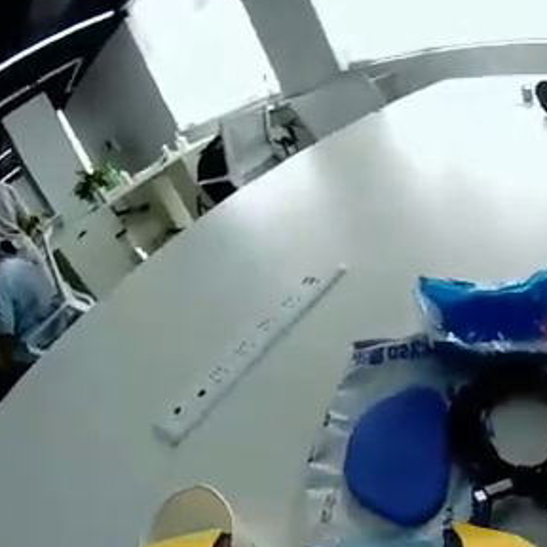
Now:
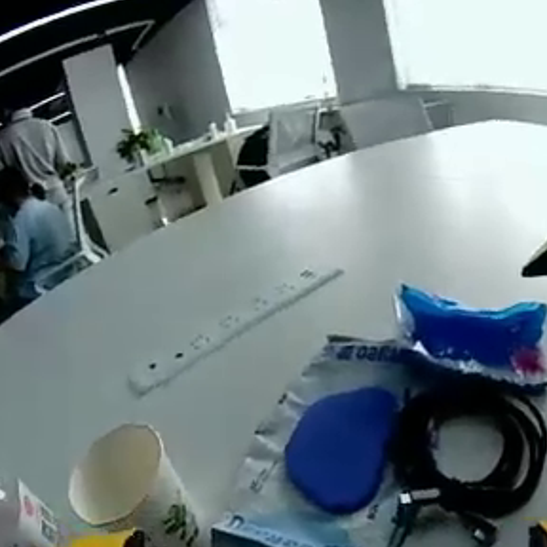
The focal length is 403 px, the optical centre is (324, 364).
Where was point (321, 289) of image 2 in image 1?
[329, 294]
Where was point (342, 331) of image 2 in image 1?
[365, 334]
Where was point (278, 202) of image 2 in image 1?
[255, 210]
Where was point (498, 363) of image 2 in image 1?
[531, 336]
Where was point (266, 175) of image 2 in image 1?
[232, 185]
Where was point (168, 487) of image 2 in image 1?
[243, 543]
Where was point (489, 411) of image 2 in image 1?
[533, 387]
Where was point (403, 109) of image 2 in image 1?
[351, 89]
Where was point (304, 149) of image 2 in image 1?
[262, 150]
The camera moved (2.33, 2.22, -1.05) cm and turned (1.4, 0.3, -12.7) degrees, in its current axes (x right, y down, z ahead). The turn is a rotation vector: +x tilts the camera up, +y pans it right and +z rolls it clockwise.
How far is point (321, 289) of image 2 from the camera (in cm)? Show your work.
In image 1: (329, 294)
Lens distortion: small
Corrected for the turn = (329, 294) rotated by (-1.4, -0.3, 12.7) degrees = (341, 307)
Disparity in x = 341 − 321 = 20 px
Pixels from centre = 341 − 324 = 17 px
Depth = (focal length × move right − pixels from centre × move ahead) / disparity = (403 × 2.33 − 17 × (-1.05)) / 20 = (938.99 − (-17.85)) / 20 = 956.84 / 20 = 47.8 cm
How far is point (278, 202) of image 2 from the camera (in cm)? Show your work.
In image 1: (255, 210)
Lens distortion: too large to triangulate
Estimated depth ≈ 83.2 cm
